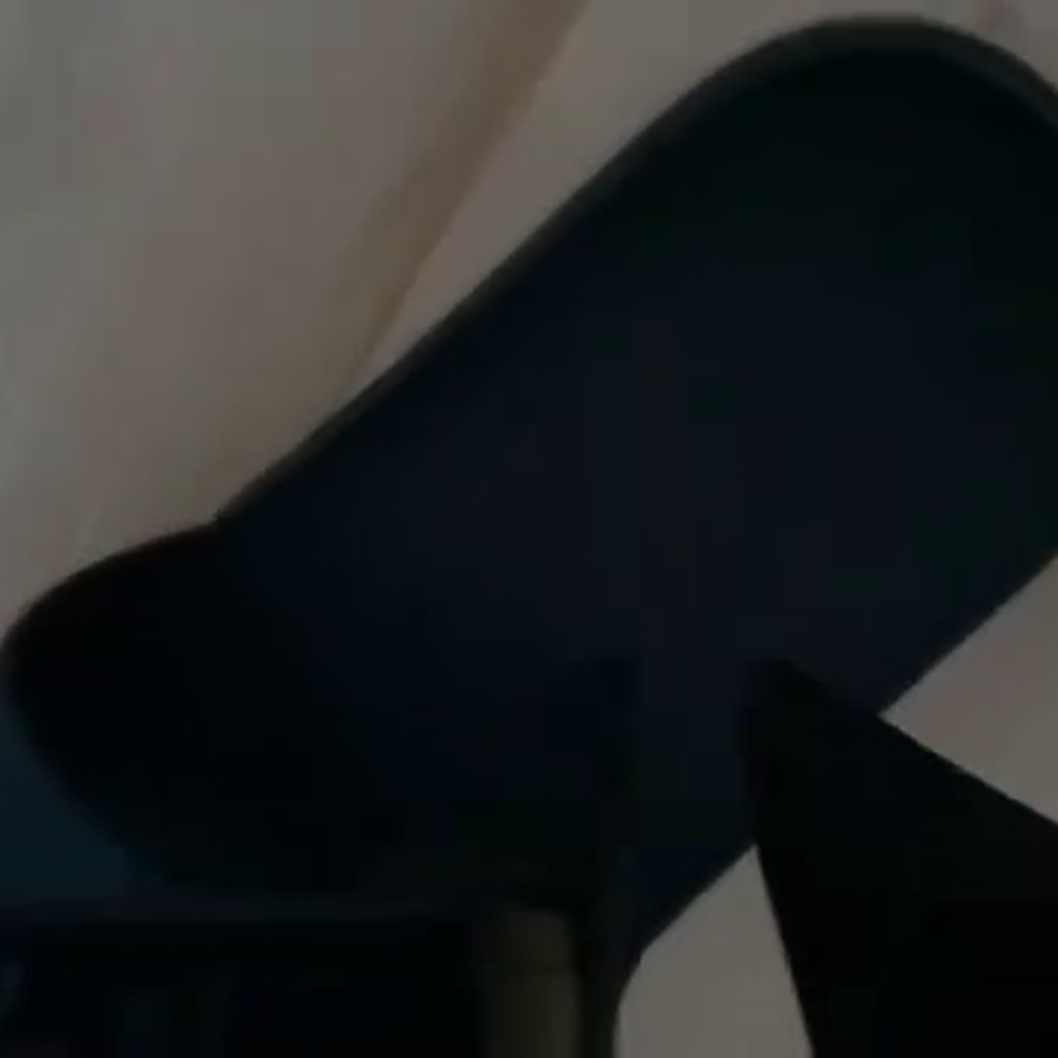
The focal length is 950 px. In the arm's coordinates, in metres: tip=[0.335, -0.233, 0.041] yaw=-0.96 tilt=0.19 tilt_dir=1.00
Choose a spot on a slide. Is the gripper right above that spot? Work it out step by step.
Slide: at (624, 559)
Going straight down, the gripper lands at: (685, 628)
Offset right in the picture ≈ -0.008 m
Offset up in the picture ≈ 0.011 m
Picture right, in the arm's axes = (cos(yaw), sin(yaw)) = (cos(-0.96), sin(-0.96)) = (0.574, -0.819)
Picture up, in the arm's axes = (-sin(yaw), cos(yaw)) = (0.819, 0.574)
Move = offset right * picture right + offset up * picture up = -0.008 * (0.574, -0.819) + 0.011 * (0.819, 0.574) = (0.004, 0.013) m
New position = tip + move = (0.335, -0.233) + (0.004, 0.013) = (0.339, -0.220) m
Length of the move = sqrt(0.004^2 + 0.013^2) = 0.014 m
Lined up (within 0.02 m)? 0.014 < 0.02, so yes
